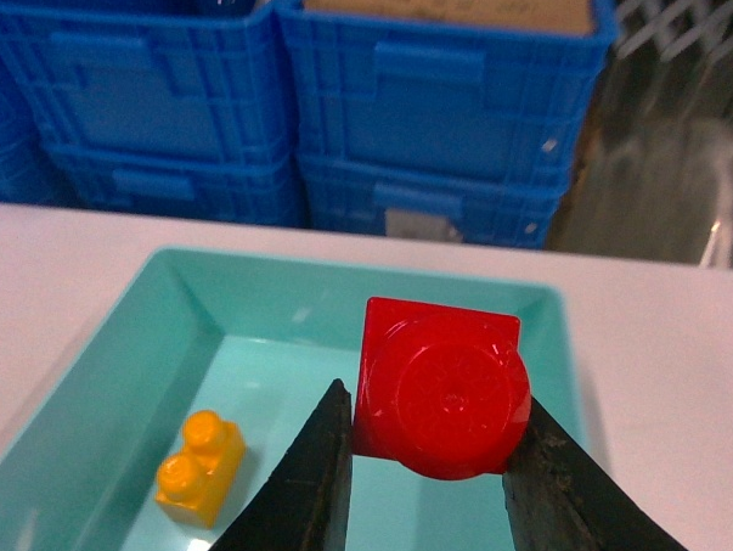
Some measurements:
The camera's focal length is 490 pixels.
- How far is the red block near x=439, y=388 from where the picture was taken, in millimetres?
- about 80mm
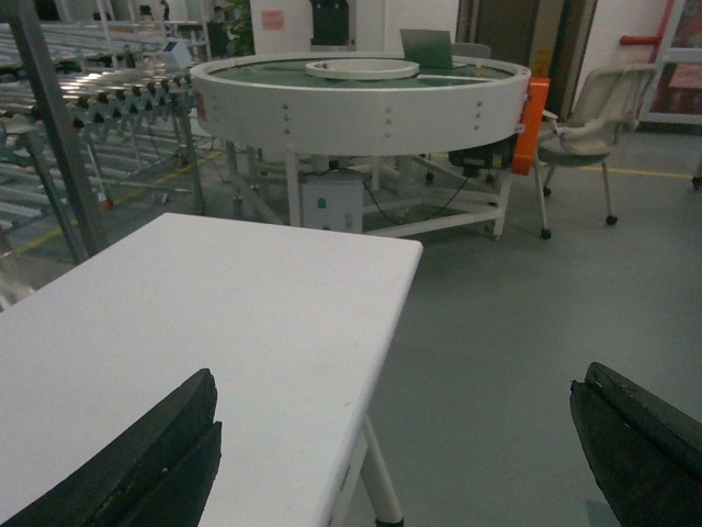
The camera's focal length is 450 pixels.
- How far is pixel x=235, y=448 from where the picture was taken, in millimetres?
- about 382mm
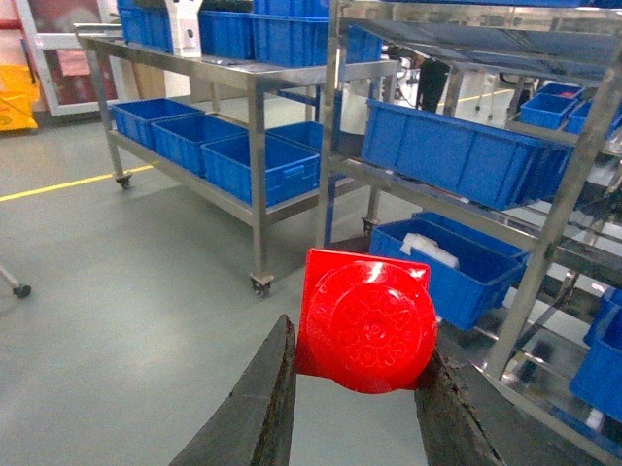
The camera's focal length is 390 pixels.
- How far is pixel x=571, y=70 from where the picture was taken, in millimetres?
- about 1005mm
